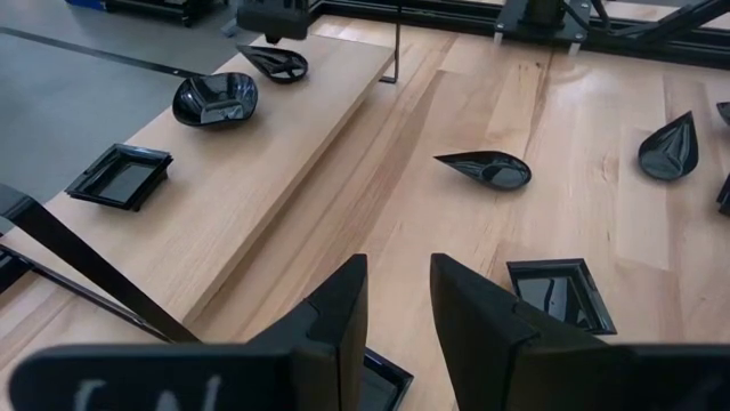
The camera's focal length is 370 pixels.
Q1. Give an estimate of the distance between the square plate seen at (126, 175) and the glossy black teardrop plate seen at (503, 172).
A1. about 347 mm

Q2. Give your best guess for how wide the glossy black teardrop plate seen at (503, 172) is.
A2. about 33 mm

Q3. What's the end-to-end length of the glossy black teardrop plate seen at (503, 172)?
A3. about 81 mm

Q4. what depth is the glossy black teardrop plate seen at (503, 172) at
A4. about 357 mm

